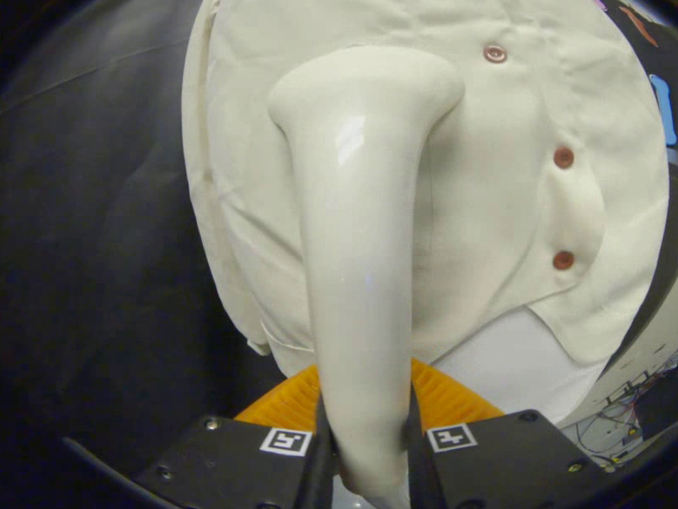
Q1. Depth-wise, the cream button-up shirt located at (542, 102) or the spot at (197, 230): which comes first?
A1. The cream button-up shirt located at (542, 102).

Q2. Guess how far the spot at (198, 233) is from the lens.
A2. Around 31.0 cm.

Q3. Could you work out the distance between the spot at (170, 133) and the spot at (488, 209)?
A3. They're about 35.6 cm apart.

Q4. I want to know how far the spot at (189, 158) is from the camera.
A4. 17.5 cm from the camera.

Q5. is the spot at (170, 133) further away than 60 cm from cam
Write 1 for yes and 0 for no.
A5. 0

